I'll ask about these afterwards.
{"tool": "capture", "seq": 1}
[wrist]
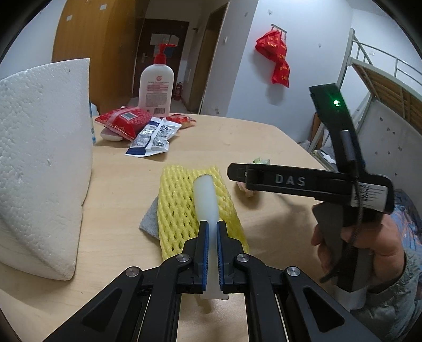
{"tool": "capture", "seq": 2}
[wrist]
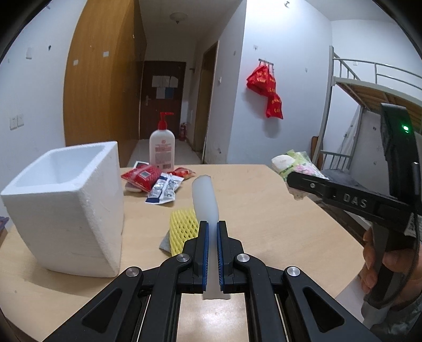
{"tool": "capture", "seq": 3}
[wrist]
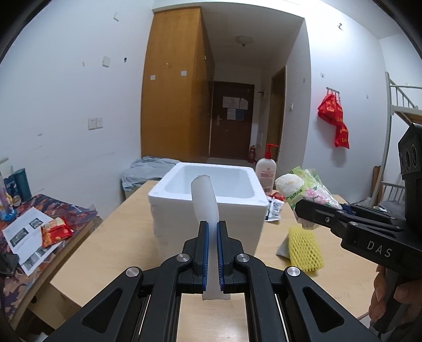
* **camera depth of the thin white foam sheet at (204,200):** 13.3 centimetres
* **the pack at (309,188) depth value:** 14.9 centimetres
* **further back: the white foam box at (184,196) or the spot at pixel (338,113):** the spot at pixel (338,113)
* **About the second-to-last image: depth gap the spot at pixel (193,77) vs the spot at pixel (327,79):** 157.5 centimetres
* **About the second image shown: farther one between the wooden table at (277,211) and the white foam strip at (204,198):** the wooden table
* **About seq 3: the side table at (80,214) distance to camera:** 38.7 centimetres
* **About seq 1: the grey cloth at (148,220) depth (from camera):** 15.3 centimetres
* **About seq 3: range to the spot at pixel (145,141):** 179.7 centimetres
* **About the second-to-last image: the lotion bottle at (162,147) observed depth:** 48.3 centimetres
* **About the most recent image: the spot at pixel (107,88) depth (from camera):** 103.2 centimetres
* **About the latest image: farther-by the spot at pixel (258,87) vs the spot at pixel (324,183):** 209.2 centimetres
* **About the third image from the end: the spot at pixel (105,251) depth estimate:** 12.0 centimetres
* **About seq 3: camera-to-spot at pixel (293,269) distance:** 6.3 centimetres
